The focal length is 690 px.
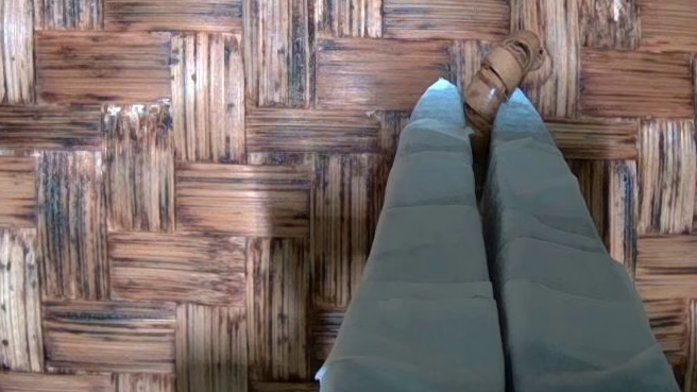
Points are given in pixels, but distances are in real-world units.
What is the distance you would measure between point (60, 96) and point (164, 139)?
0.83 inches

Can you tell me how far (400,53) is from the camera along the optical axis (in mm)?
136

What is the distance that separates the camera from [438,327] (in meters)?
0.093

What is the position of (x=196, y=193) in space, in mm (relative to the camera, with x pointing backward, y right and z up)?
(-138, -29, 1)

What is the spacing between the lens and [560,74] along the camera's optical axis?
0.138 metres

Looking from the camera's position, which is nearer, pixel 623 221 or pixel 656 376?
pixel 656 376

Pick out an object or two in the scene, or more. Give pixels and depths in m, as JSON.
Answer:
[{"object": "small loop handle", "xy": [507, 67], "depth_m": 0.133}]

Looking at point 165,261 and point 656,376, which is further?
point 165,261

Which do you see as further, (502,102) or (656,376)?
(502,102)

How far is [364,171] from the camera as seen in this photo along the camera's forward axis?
13.9 centimetres

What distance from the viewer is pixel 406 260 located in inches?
4.00

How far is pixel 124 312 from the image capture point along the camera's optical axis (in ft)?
0.463

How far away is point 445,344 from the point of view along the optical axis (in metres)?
0.090

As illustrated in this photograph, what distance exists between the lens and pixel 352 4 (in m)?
0.135

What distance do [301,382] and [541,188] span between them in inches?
2.52

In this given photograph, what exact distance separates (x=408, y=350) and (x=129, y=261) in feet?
0.234

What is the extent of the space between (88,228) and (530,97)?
0.091 metres

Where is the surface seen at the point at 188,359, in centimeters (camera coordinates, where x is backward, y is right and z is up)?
(-14.2, -3.1, -3.2)
